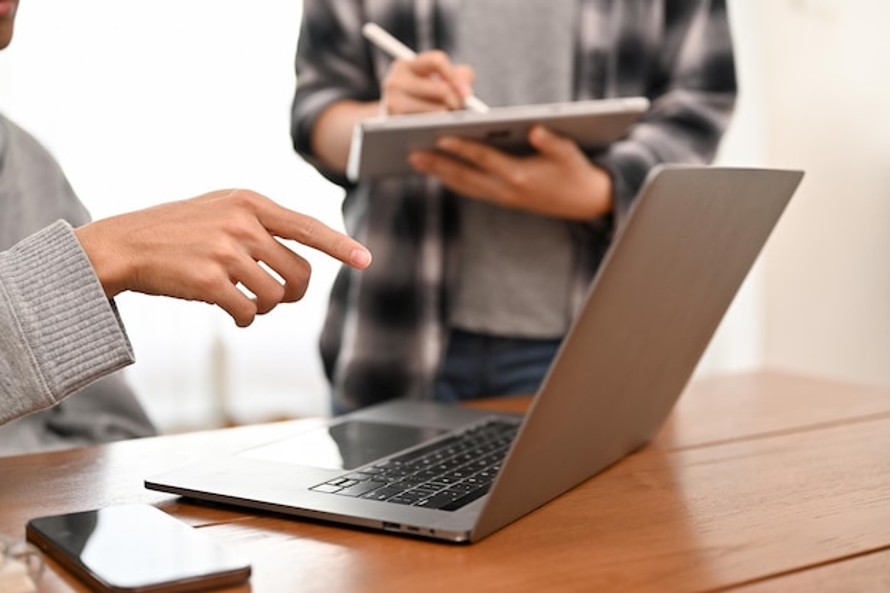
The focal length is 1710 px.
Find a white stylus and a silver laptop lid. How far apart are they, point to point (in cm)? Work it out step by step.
White stylus: pixel (408, 54), depth ≈ 156.8 cm
Silver laptop lid: pixel (640, 329), depth ≈ 108.2 cm
Difference in the image plane ≈ 28.9 cm
Depth difference = 156.8 − 108.2 = 48.6 cm
Total distance = √(difference in the image plane² + depth difference²) = √(28.9² + 48.6²) = 56.5 cm
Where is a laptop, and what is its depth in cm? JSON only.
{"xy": [572, 400], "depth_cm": 103.3}
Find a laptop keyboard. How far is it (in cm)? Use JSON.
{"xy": [434, 471], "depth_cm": 113.8}
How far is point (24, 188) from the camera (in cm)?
148.9
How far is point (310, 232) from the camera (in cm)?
109.1
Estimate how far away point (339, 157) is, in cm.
165.1
